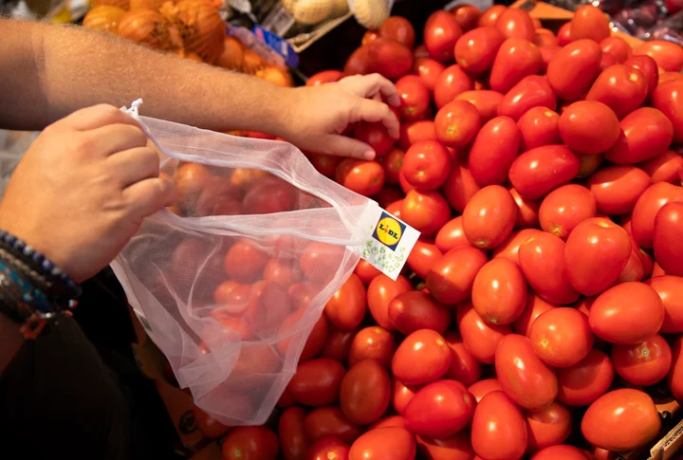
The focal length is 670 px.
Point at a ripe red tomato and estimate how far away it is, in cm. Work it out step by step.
Pixel: (621, 420)
Endpoints: (581, 428), (658, 414)
Span in the image = sqrt((658 - 581)**2 + (428 - 414)**2) = 78 px
True span ~ 6.5 cm
Distance from the camera = focal length * true span / span in the image = 670 * 6.5 / 78 = 55.8 cm
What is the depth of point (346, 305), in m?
0.701
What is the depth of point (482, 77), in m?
0.818
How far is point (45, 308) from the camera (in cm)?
45.6
